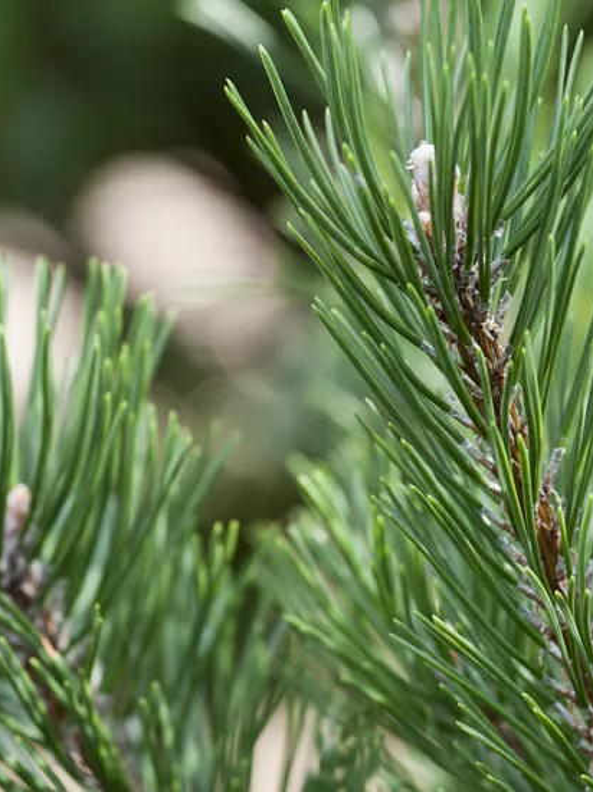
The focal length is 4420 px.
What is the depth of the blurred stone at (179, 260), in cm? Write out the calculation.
Edges: (100, 167), (275, 333)
Physical size ≈ 20.8 cm
Apparent size = √((275 - 100)² + (333 - 167)²) = 241 px
Distance = focal length × physical size / apparent size = 4420 × 20.8 / 241 = 381.5 cm
